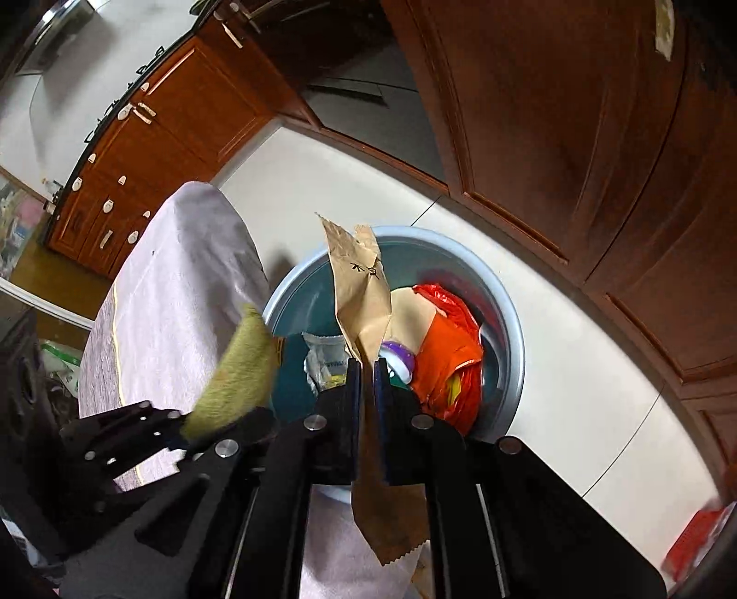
* **the point at (x=335, y=250) distance from viewpoint:** 145 millimeters
* **the point at (x=256, y=235) camera range:** 1026 millimeters
* **the point at (x=555, y=112) camera range:** 221 millimeters
* **farther-by the point at (x=252, y=185) vs the point at (x=454, y=314):** 894 millimeters
